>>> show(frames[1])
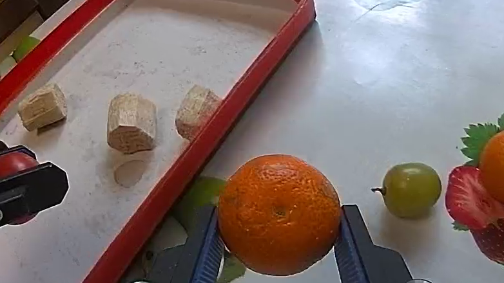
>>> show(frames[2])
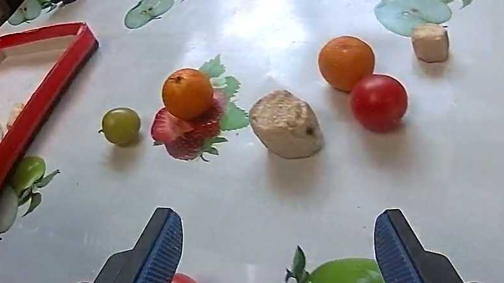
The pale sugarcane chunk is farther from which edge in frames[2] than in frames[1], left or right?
left
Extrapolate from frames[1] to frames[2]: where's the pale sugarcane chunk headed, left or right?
right
